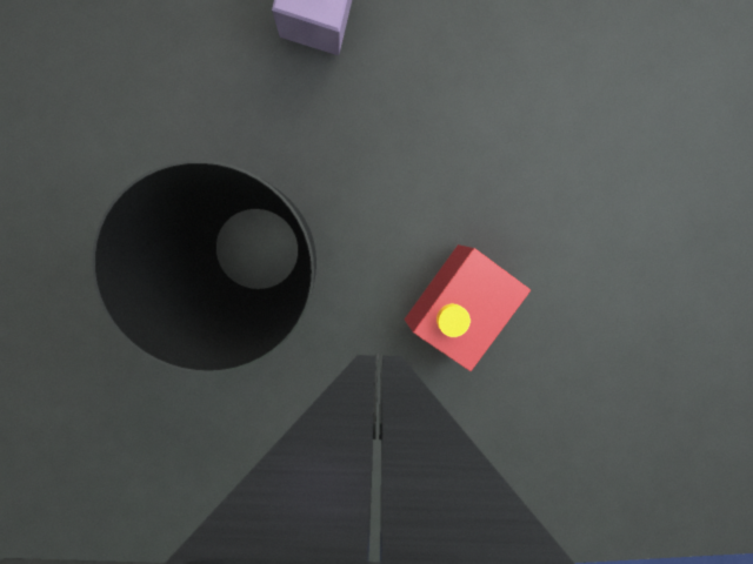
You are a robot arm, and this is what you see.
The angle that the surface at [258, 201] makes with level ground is 74°.
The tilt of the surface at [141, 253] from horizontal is 87°.
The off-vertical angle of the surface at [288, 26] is 0°.
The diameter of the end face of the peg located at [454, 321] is 21 mm.
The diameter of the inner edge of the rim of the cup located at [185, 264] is 90 mm.
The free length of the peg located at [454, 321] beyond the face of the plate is 7 mm.
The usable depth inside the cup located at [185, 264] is 124 mm.
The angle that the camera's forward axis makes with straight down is 10°.
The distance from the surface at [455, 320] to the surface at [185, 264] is 177 mm.
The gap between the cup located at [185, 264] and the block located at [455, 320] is 79 mm.
